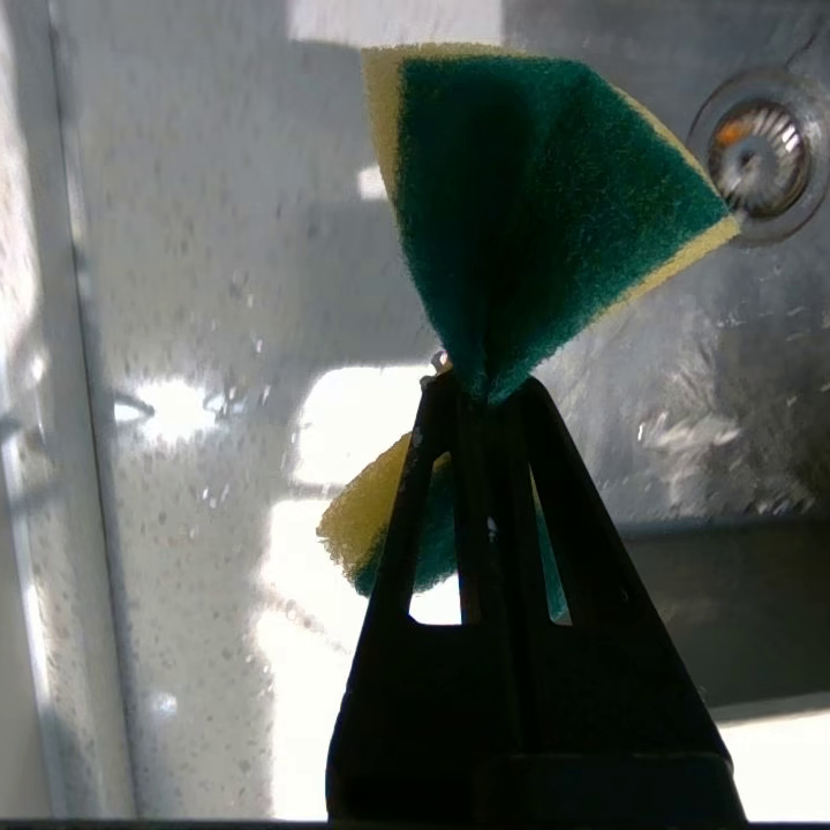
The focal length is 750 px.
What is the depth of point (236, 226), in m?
0.271
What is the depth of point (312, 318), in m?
0.281
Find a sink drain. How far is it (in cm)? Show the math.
Position in the image: (762, 140)
Opposite edges: (735, 79), (810, 214)
Size in pixels = √((810 - 735)² + (214 - 79)²) = 154 px
Physical size ≈ 10.5 cm
Depth = focal length · physical size / size in pixels = 750 · 10.5 / 154 = 51.1 cm
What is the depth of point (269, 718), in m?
0.302
